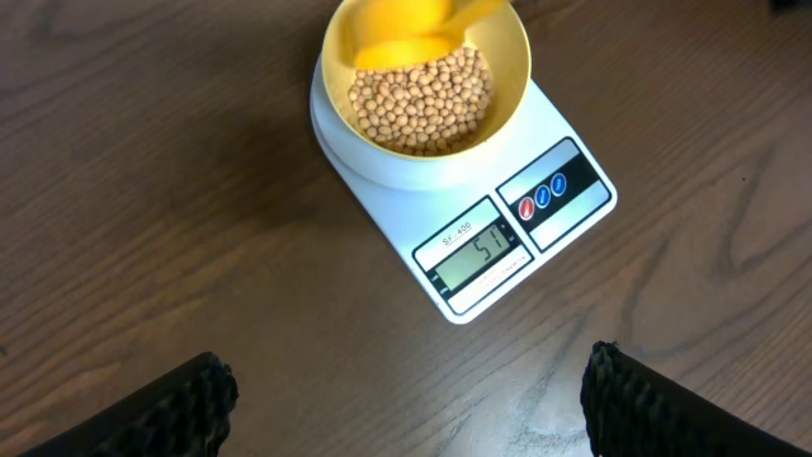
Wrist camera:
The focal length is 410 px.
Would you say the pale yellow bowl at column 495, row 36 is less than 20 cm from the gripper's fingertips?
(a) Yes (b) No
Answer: (b) No
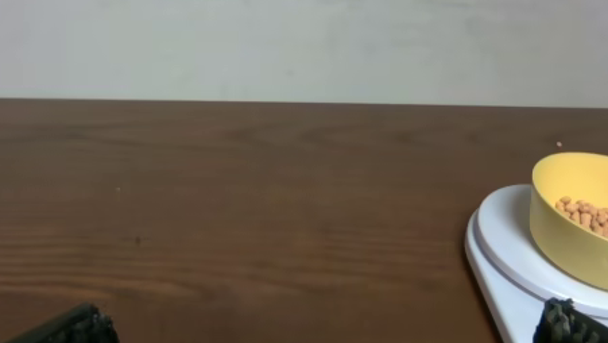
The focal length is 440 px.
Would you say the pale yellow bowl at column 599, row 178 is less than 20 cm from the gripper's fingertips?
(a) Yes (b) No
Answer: (b) No
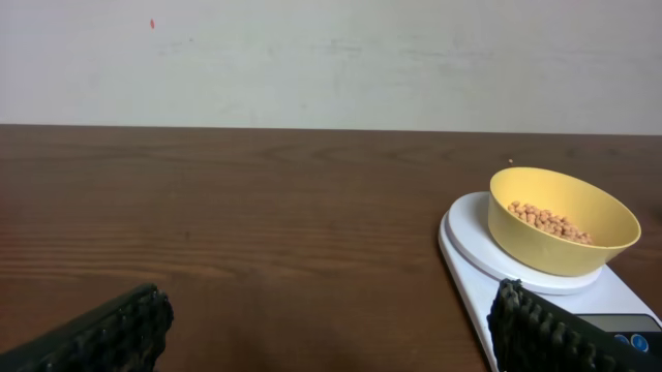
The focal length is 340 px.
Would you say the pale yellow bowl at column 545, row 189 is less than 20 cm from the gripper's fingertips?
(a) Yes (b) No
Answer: (b) No
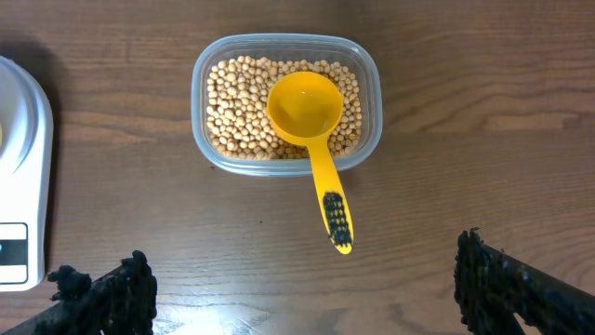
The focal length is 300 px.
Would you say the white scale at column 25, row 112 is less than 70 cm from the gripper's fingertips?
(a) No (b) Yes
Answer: (b) Yes
